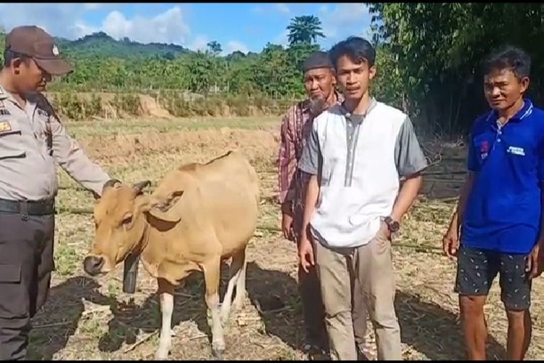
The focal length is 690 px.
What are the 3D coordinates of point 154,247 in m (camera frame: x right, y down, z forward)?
(-0.74, 0.42, 4.36)

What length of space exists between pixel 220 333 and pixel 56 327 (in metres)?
1.30

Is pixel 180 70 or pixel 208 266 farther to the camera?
pixel 180 70

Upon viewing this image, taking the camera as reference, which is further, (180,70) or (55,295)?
(180,70)

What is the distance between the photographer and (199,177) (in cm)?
506

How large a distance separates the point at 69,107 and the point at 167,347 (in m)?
24.1

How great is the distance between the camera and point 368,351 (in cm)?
402

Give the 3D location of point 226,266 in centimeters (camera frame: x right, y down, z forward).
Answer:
(-43, 80, 651)

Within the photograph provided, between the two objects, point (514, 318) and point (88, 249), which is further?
point (88, 249)

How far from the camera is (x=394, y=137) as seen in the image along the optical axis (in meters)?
3.32

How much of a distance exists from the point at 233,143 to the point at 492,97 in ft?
52.9

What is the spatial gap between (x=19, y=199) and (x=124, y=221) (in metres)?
0.58

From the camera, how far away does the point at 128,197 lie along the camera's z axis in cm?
398

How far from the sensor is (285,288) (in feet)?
19.5

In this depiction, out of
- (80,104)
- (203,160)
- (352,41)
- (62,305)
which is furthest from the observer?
(80,104)

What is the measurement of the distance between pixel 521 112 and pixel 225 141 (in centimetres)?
1686

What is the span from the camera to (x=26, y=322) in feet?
12.5

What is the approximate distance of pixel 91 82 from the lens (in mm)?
36750

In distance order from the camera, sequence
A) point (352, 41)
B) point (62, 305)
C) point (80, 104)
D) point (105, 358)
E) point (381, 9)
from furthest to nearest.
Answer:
point (80, 104) → point (381, 9) → point (62, 305) → point (105, 358) → point (352, 41)

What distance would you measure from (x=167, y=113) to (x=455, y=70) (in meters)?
16.7

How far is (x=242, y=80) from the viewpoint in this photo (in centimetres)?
4306

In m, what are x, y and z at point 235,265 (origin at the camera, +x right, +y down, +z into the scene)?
(-0.29, 0.67, 5.55)

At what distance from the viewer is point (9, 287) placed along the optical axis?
12.3 feet
